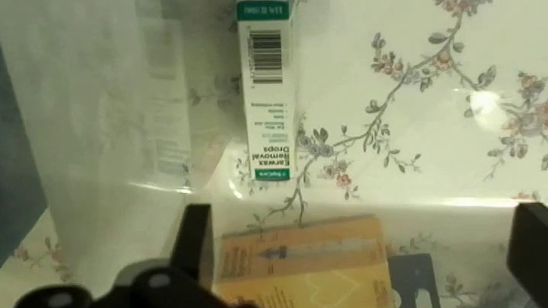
What is the depth value of the orange package at x=307, y=269 in millimeters? Reply in plain English.
From where the picture was taken, the orange package at x=307, y=269 is about 357 mm away.

If I'm looking through this camera, how far away is the point at x=529, y=69 in millimeters? Reply in plain English.
The point at x=529, y=69 appears at a camera distance of 328 mm.

Checking: how far is the point at x=235, y=220 from my camera right now in millimeters? Reply in plain English.
The z-distance from the camera to the point at x=235, y=220 is 392 mm.

what is distance between the point at x=529, y=69 and the orange package at x=307, y=269
In millimeters, please. Reply in plain English.
The direct distance between the point at x=529, y=69 and the orange package at x=307, y=269 works out to 179 mm.

Give me the depth of the point at x=439, y=177. In millimeters, please. Reply in plain English.
The z-distance from the camera to the point at x=439, y=177 is 366 mm.

What's the z-distance of the point at x=521, y=255 from the camera in millimeters? Reply in plain English.
The distance between the lens and the point at x=521, y=255 is 157 mm.

